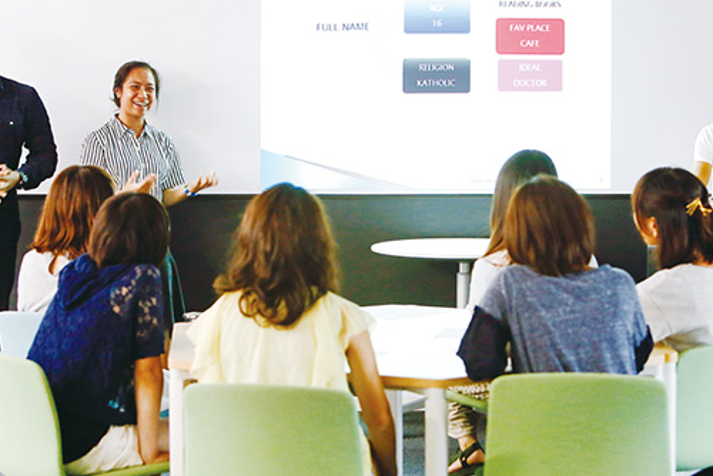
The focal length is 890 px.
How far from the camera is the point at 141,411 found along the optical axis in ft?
7.54

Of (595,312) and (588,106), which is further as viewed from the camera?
(588,106)

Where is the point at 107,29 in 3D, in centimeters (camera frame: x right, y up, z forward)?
(-127, 106, 449)

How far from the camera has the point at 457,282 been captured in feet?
15.2

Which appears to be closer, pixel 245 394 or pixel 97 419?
pixel 245 394

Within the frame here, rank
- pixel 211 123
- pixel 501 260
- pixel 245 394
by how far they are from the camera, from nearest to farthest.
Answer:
pixel 245 394 → pixel 501 260 → pixel 211 123

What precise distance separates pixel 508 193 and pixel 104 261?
1.29 metres

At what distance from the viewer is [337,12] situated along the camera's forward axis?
179 inches

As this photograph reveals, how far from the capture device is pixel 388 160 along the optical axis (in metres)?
4.62

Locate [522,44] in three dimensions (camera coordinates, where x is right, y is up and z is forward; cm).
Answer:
(86, 100, 458)

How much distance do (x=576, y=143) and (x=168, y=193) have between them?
6.89ft

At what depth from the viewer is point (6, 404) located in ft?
7.25

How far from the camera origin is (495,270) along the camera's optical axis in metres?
2.63

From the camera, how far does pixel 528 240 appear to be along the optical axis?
2.10 meters

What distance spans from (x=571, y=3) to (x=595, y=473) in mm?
3218

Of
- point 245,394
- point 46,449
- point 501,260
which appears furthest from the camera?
point 501,260

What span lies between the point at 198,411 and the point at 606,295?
956mm

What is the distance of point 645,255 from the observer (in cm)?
472

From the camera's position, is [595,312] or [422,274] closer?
[595,312]

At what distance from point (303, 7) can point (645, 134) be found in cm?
189

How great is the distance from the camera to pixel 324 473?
6.09ft

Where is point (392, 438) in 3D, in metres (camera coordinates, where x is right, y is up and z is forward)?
(0.09, -0.48, 2.13)

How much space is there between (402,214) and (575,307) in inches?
104
